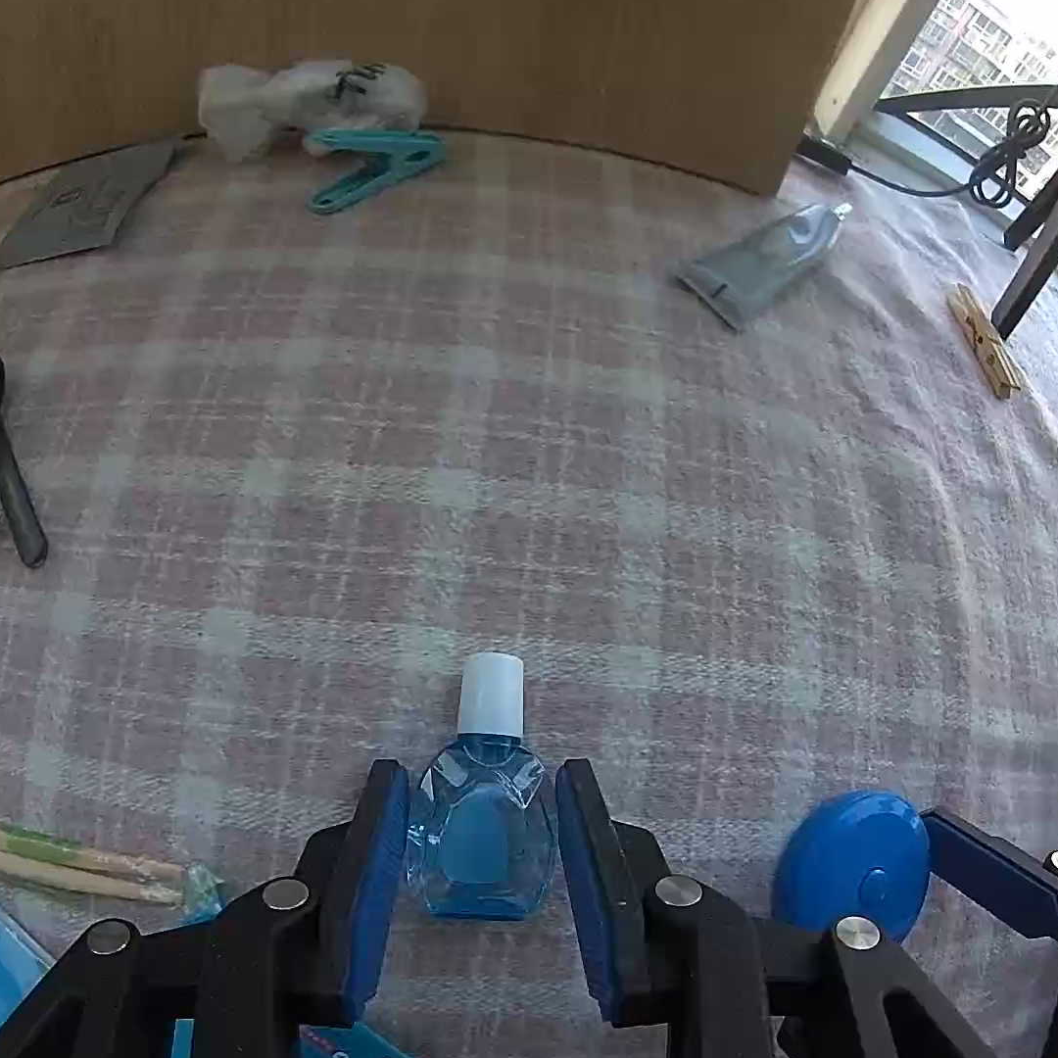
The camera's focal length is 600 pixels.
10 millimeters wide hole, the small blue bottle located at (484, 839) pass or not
No
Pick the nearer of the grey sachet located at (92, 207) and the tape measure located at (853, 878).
The tape measure, it seems.
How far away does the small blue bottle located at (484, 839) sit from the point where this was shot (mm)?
About 105 millimeters from the camera.
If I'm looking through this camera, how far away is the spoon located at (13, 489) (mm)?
The depth is 127 millimeters.
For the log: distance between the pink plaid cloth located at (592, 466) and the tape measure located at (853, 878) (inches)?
approx 4.8 inches
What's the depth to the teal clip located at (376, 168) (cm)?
Around 16.3 centimeters.
